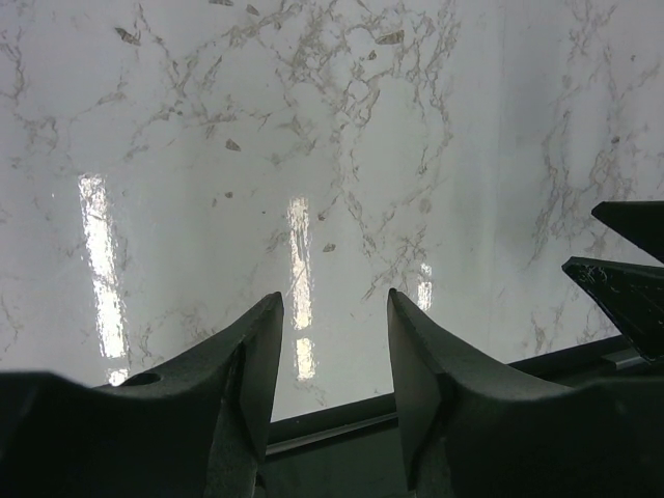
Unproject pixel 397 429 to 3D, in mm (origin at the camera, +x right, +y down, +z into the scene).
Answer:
(56, 165, 375)

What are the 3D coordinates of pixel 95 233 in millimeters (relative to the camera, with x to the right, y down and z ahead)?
(-154, -11, 256)

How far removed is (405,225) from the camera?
343mm

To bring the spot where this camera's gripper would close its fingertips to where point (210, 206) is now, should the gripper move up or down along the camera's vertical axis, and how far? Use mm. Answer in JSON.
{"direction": "up", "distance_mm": 49}

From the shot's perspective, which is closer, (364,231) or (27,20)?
(27,20)

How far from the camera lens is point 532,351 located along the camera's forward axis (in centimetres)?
43.2

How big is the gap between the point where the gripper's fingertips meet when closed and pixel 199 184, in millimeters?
168

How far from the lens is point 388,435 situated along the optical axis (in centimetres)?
37.1

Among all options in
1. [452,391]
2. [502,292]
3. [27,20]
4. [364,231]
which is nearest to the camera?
[452,391]

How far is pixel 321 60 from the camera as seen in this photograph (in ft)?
0.96

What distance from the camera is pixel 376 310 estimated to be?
346mm

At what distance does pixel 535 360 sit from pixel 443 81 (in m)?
0.31

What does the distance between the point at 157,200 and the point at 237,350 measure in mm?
208

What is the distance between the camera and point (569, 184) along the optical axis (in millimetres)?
409

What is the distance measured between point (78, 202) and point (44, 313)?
0.07 metres

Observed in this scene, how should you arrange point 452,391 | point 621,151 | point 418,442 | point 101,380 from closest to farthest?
1. point 452,391
2. point 418,442
3. point 101,380
4. point 621,151

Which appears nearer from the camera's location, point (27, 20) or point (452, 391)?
point (452, 391)

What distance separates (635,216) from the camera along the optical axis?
32.4cm

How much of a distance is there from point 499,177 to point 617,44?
195mm

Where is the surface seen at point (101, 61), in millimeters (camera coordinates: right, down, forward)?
(-142, -114, 242)

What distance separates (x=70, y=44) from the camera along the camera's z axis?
23.4cm

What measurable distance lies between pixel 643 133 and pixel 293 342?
439 millimetres

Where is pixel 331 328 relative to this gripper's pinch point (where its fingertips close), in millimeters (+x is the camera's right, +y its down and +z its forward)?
(-3, 45, 183)

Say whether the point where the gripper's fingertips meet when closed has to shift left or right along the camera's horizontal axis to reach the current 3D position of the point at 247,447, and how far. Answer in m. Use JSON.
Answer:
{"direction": "left", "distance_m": 0.019}

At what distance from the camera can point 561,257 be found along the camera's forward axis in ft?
1.39

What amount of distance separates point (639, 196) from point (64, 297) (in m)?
0.56

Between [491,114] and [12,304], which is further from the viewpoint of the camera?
[491,114]
